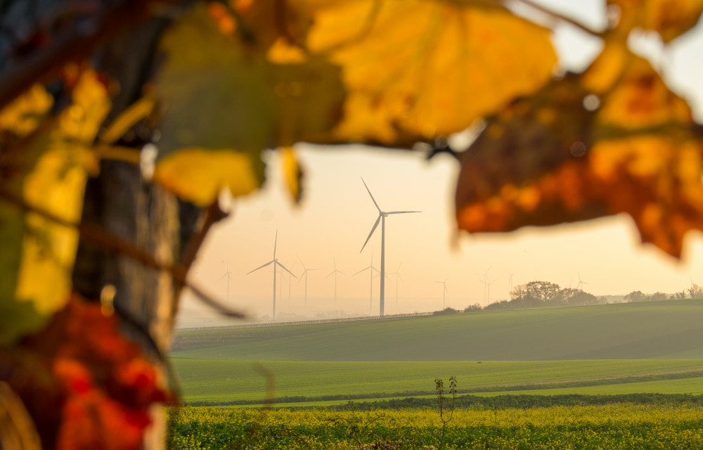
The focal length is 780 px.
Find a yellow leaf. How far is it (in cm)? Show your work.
Location: (207, 174)
Endpoints: (155, 174), (259, 179)
Size in pixels = sqrt((259 - 155)^2 + (179 - 174)^2) = 104 px
Physical size: about 5.5 cm
Depth = focal length * physical size / size in pixels = 780 * 5.5 / 104 = 41.2 cm
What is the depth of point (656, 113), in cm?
45.4
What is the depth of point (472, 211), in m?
0.435
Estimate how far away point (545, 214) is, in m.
0.436
